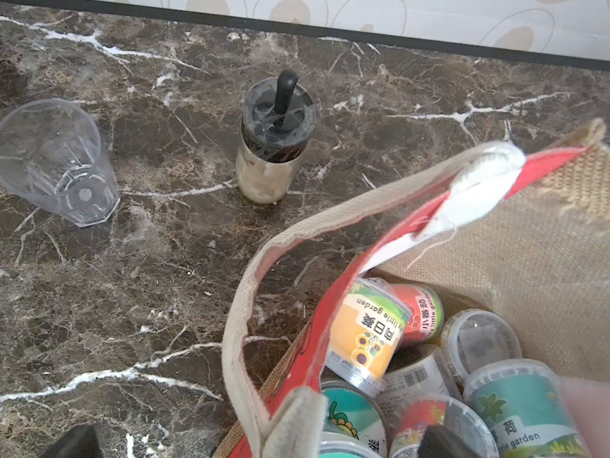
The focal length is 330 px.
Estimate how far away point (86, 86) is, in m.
0.380
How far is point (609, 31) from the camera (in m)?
0.473
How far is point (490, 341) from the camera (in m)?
0.299
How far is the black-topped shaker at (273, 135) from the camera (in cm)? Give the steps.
Actual size: about 5.8 cm
Endpoints: (240, 123), (306, 148)
Size in the image = sqrt((306 - 240)^2 + (148 - 123)^2) = 71 px
Depth = focal length * actual size / size in the image = 330 * 5.8 / 71 = 27.0 cm
